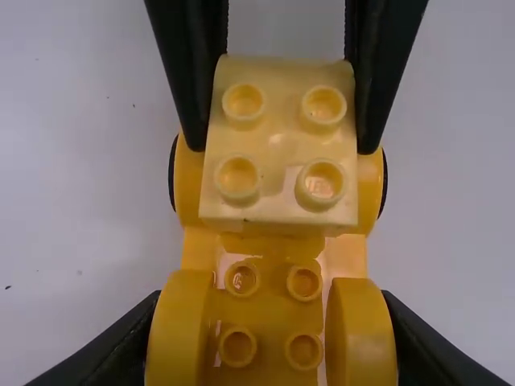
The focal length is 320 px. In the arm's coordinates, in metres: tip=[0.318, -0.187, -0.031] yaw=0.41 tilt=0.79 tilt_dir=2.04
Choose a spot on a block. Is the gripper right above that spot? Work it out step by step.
Block: at (279, 174)
Spot straight below the gripper: (267, 309)
Gap right in the picture: about 0.004 m
Gap up in the picture: about 0.028 m
Picture right, in the arm's axes = (cos(yaw), sin(yaw)) = (cos(0.41), sin(0.41)) = (0.917, 0.399)
Picture up, in the arm's axes = (-sin(yaw), cos(yaw)) = (-0.399, 0.917)
Move = gap right * picture right + gap up * picture up = 0.004 * (0.917, 0.399) + 0.028 * (-0.399, 0.917) = (-0.008, 0.027) m
Goal = tip + move = (0.318, -0.187) + (-0.008, 0.027) = (0.310, -0.160) m
Length of the move = sqrt((-0.008)^2 + 0.027^2) = 0.028 m
Lined up (within 0.02 m)? 0.028 >= 0.02, so no
